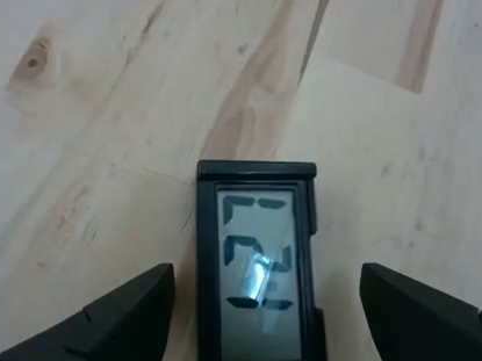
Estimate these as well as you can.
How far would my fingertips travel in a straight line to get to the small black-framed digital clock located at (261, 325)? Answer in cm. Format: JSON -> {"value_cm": 1.4}
